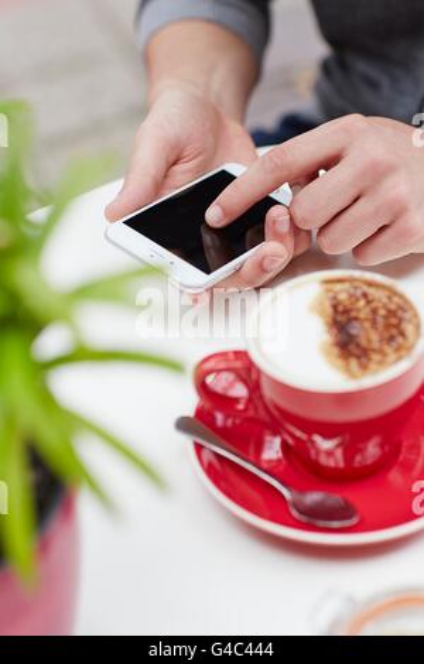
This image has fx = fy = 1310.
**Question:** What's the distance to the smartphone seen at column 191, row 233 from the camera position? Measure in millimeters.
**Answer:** 929 mm

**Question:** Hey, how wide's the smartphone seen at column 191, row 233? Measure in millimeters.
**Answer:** 74 mm

